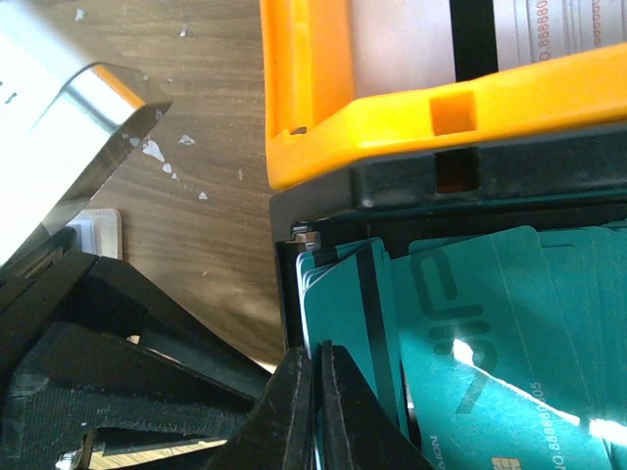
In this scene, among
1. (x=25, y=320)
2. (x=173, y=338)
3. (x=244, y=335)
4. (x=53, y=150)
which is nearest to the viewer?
(x=53, y=150)

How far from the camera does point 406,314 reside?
129mm

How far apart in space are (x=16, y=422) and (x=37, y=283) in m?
0.039

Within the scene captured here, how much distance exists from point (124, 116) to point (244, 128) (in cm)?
10.4

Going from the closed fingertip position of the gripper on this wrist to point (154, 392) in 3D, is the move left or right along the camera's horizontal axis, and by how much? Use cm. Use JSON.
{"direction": "left", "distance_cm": 3.8}

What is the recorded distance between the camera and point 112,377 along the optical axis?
8.5cm

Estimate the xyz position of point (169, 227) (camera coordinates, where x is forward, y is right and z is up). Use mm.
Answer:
(176, -67, 4)

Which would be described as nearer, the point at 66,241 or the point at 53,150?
the point at 53,150

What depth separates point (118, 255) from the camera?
183 millimetres

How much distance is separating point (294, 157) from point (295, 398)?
0.057 metres

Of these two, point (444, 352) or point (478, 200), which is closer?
point (478, 200)

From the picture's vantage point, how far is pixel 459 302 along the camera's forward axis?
12.4 cm

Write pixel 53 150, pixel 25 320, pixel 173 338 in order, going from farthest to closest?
pixel 173 338, pixel 25 320, pixel 53 150

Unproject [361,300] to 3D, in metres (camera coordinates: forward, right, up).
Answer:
(0.111, 0.014, -0.018)

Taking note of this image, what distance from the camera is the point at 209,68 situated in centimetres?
16.7

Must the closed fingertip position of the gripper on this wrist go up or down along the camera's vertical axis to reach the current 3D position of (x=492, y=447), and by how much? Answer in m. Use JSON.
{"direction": "down", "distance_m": 0.035}

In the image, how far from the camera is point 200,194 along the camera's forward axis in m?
0.170

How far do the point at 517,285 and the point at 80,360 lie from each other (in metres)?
0.119

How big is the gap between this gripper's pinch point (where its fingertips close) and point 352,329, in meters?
0.016

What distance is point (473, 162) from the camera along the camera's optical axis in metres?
0.060

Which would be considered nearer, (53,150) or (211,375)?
(53,150)

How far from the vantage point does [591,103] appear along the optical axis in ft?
0.184

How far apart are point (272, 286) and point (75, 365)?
0.086 meters

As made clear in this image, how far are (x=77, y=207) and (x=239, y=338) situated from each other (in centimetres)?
10.0

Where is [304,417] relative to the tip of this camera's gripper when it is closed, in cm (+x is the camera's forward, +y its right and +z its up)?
(-2.9, -0.2, 0.1)

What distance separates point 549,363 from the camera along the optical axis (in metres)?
0.115

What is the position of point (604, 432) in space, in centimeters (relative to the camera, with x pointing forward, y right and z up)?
(11.1, 8.5, -5.7)
